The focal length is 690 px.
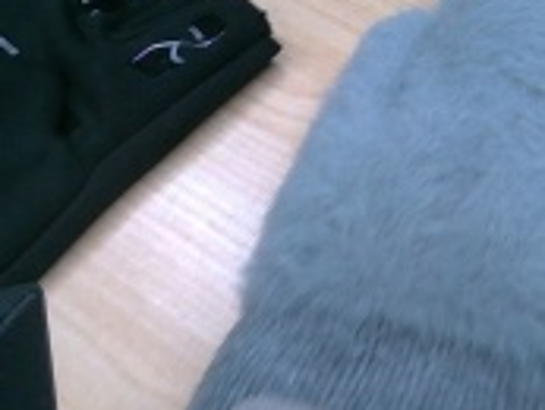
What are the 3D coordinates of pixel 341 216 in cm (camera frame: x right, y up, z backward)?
(1.6, -0.3, -15.6)

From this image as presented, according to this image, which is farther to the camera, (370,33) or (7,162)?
(370,33)

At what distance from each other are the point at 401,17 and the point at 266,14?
39mm

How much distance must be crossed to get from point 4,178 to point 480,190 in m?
0.12

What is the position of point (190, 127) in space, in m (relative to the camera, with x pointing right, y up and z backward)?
(-0.023, 0.021, -0.195)

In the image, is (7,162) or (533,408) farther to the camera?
(7,162)

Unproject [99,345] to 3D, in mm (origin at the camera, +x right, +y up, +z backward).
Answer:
(-41, -33, -160)

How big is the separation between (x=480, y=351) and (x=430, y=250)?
0.03 m

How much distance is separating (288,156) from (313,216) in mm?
35

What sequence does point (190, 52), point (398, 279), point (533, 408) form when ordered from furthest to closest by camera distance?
point (190, 52) > point (398, 279) > point (533, 408)

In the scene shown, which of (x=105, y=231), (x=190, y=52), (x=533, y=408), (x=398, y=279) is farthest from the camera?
(x=190, y=52)

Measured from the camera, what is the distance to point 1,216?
0.17 metres

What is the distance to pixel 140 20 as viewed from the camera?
0.684 ft

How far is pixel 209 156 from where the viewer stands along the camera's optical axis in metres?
0.19

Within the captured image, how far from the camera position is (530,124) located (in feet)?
0.51

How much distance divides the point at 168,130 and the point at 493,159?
0.283 feet

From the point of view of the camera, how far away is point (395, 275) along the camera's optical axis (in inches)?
5.60

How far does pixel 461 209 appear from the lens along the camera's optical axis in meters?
0.15

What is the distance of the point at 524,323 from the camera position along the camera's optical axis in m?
0.13

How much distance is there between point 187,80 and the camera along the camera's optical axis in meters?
0.20

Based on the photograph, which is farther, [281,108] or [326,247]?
[281,108]

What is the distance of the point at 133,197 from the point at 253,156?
0.03 m

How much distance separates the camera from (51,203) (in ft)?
0.57
